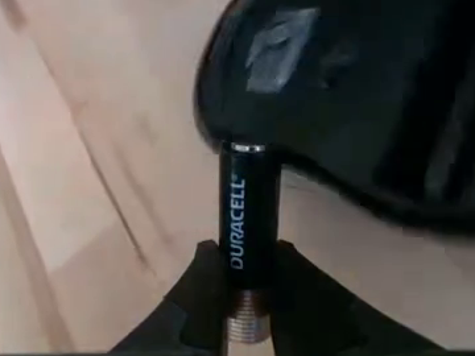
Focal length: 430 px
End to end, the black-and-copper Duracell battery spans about four centimetres.
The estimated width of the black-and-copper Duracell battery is one centimetre.
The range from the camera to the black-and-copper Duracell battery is eight centimetres.
